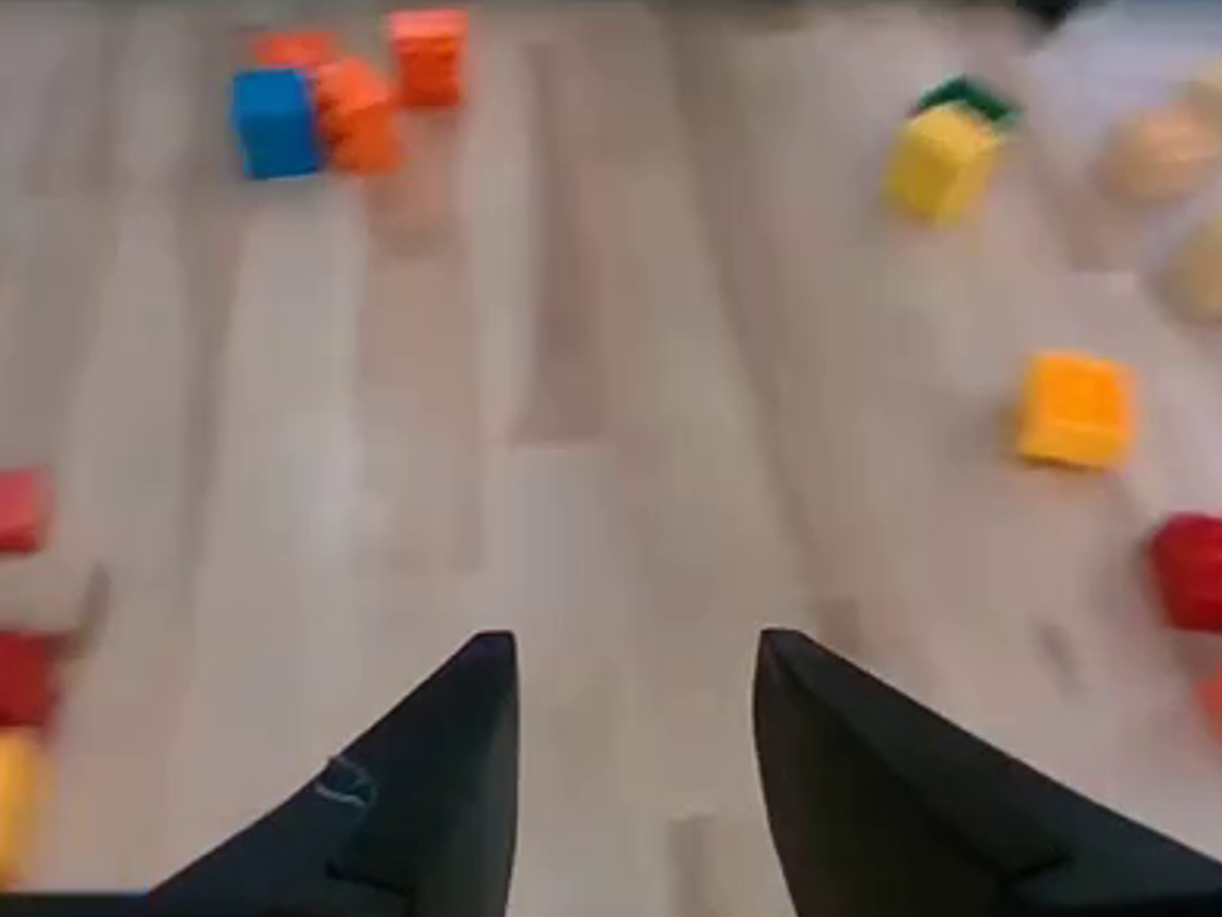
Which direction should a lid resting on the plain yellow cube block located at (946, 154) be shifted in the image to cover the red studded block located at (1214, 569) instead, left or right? right
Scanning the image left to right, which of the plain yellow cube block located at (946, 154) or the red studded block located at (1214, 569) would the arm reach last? the red studded block
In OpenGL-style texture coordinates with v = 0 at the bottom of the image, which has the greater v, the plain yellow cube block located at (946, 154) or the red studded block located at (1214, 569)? the plain yellow cube block
